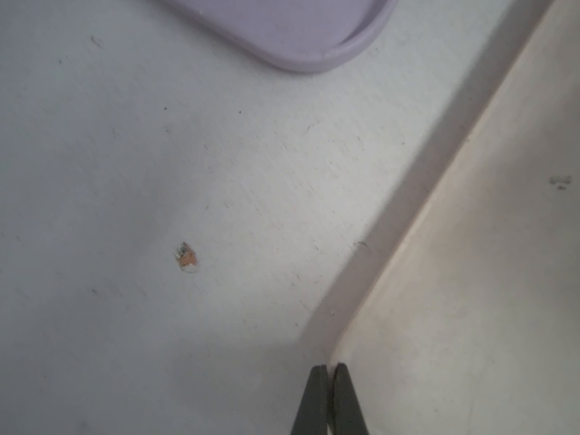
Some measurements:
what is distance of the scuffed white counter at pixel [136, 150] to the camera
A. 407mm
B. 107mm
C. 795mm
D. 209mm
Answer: B
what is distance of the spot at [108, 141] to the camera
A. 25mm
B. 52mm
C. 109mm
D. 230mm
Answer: C
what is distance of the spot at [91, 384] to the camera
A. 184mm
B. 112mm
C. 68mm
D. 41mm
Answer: B
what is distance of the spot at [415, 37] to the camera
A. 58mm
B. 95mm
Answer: B
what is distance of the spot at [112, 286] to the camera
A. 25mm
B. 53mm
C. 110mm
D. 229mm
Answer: C
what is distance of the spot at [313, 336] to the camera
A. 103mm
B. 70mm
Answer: A
